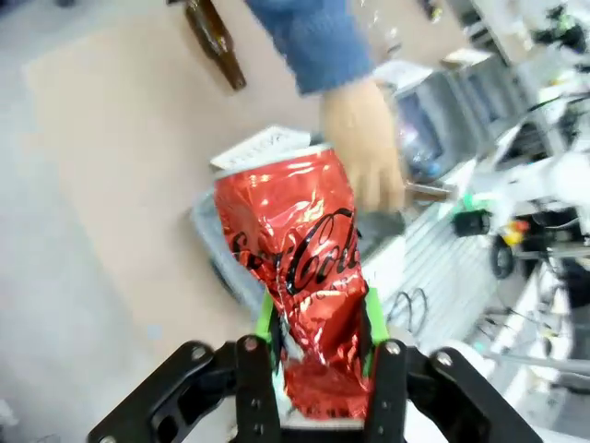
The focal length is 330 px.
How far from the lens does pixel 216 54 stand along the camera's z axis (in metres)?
0.498

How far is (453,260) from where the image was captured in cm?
94.0

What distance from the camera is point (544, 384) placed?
974 mm

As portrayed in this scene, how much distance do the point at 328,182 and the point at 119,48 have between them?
0.532 metres

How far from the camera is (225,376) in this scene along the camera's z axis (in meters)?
0.102

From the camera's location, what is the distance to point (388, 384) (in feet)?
0.288

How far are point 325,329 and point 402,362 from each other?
3.8 cm

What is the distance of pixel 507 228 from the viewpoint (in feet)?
3.334

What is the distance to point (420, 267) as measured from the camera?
87.2 centimetres

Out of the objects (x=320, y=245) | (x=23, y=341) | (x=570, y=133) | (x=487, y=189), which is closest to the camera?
(x=320, y=245)

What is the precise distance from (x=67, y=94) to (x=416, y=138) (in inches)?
27.47

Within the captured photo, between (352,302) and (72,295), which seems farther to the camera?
(72,295)

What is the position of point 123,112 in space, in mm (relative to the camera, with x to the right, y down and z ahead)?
(-270, -179, 456)

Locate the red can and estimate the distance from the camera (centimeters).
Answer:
(295, 240), 11.9 centimeters

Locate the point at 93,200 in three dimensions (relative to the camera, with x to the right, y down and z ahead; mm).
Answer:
(-296, -38, 430)

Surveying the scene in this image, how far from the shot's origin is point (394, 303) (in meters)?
0.815

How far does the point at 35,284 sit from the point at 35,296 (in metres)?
0.018

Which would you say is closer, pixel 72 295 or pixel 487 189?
pixel 72 295
